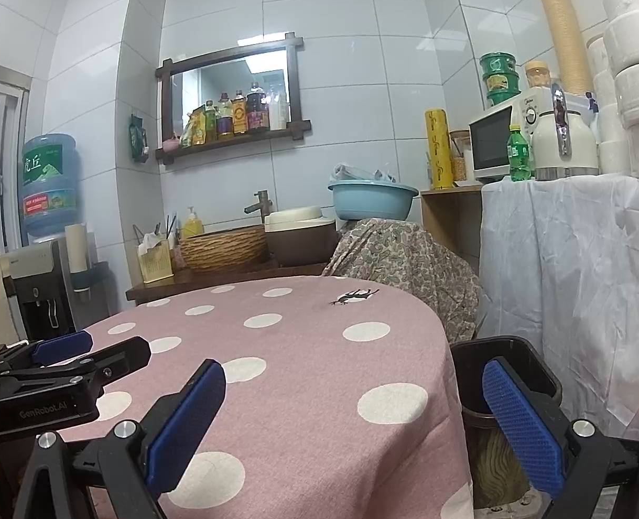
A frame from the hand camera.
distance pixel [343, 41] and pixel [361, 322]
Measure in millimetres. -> 1507 millimetres
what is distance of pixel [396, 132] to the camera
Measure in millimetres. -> 1460 millimetres
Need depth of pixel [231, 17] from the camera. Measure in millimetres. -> 1346 millimetres
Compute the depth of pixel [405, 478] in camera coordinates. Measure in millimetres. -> 249 millimetres
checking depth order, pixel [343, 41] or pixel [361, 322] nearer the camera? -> Pixel [361, 322]
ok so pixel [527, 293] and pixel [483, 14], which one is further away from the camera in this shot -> Pixel [483, 14]
